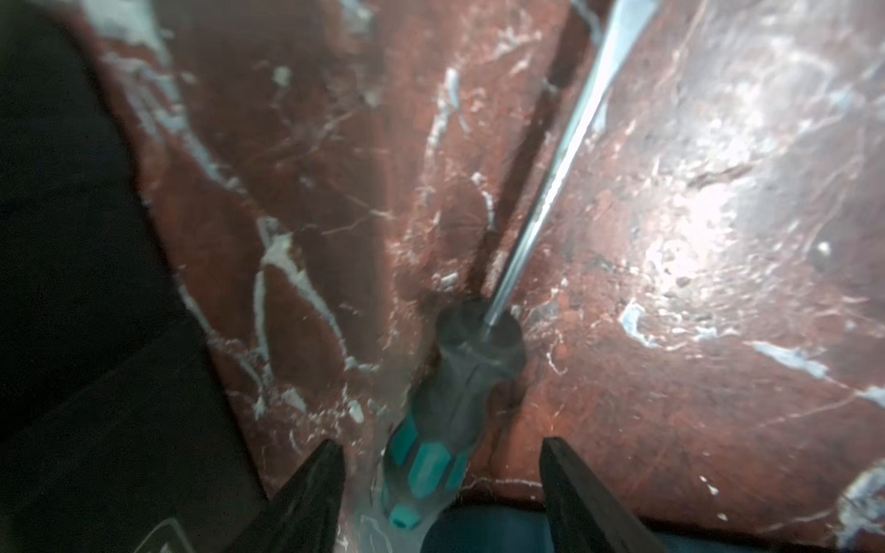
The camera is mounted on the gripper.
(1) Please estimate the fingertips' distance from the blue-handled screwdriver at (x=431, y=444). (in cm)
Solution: approx 0.4 cm
